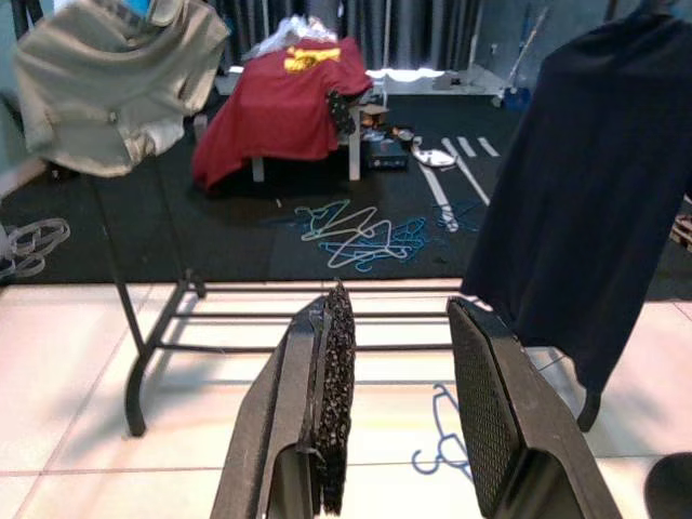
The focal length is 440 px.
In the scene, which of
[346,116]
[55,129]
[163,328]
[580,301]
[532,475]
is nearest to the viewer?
[532,475]

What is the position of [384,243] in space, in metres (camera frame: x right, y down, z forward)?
(0.130, -0.043, 1.518)

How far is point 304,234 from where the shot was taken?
5.157ft

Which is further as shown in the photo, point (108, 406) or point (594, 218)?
point (108, 406)

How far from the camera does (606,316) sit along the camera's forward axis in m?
0.733

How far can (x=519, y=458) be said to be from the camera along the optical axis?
6.9 cm

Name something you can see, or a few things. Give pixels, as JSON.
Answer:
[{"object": "blue wire hanger", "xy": [443, 442]}]

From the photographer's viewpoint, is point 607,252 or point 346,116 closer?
point 607,252

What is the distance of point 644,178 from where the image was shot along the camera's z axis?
2.067 feet

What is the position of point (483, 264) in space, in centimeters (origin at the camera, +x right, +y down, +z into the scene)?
(28.1, 1.7, 90.6)

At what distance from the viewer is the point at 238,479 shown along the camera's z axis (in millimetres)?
64

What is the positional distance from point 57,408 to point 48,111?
68.0cm

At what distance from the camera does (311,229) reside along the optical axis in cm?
160.2

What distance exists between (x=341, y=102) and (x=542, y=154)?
0.944 meters

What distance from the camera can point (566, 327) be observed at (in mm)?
827

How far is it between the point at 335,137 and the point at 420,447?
1144mm

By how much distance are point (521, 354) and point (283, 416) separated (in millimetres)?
44

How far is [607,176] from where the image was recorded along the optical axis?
0.674 m
